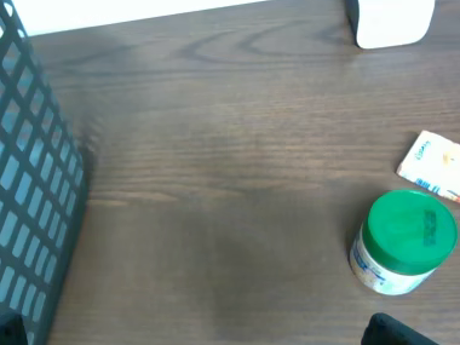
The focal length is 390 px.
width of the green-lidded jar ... 6 cm.
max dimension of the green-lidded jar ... 10 cm.
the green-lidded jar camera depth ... 30 cm.
